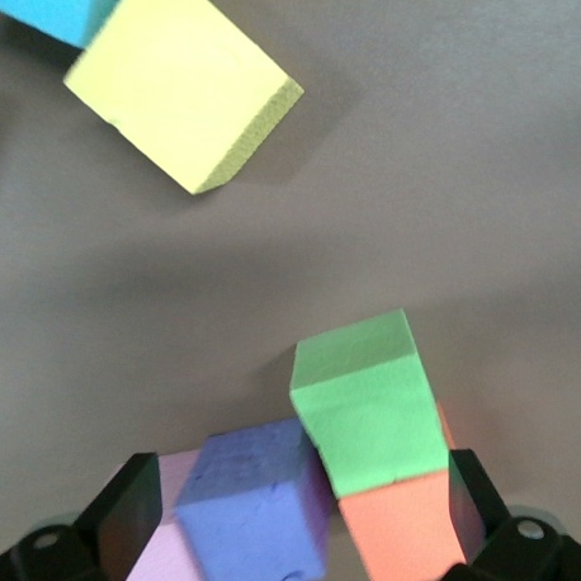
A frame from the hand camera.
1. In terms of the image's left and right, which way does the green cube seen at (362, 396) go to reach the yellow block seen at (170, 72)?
Left
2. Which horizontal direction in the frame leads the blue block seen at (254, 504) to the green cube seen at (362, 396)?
Right
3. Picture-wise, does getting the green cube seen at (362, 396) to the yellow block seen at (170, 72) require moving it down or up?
Up
